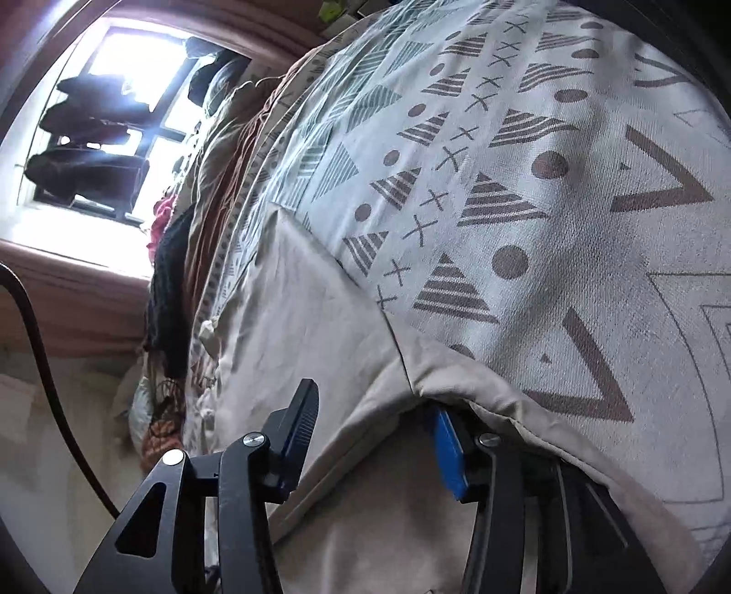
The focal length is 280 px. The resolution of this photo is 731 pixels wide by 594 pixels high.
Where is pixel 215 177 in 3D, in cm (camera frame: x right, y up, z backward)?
(-42.9, 38.3, -63.3)

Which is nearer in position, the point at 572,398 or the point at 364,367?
the point at 572,398

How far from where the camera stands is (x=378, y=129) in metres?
0.188

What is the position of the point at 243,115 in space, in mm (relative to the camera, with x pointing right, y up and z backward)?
(-392, 619, -652)

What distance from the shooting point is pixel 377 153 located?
0.181 m

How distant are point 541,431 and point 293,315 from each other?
19.1 centimetres

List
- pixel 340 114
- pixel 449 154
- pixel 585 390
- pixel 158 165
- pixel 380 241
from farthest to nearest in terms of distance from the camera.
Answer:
pixel 158 165 > pixel 340 114 > pixel 380 241 > pixel 449 154 > pixel 585 390

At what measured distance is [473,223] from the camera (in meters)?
0.112

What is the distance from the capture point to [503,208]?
101mm

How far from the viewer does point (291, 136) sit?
0.357 m

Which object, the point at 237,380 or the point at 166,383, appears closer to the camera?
the point at 237,380

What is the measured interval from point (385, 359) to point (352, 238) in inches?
3.62

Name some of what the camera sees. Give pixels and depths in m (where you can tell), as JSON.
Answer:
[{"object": "patterned bedsheet", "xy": [525, 192], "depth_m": 0.093}, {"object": "bright window", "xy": [137, 62]}]

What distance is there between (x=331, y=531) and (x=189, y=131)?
2.285m

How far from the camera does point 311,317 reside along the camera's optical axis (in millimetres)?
194

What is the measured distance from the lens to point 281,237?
0.844ft

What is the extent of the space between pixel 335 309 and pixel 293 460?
106 mm

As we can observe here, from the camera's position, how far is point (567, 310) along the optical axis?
77mm
